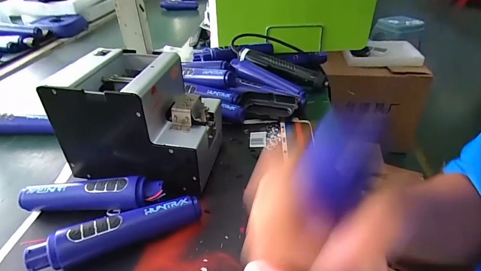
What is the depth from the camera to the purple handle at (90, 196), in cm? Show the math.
Edges: (18, 195), (162, 193)
Physical span across the line of sight: about 17.7 cm
Span in the image = sqrt((162 - 18)^2 + (195 - 193)^2) = 144 px
Focal length: about 300 px
Depth = focal length * physical span / span in the image = 300 * 17.7 / 144 = 36.9 cm
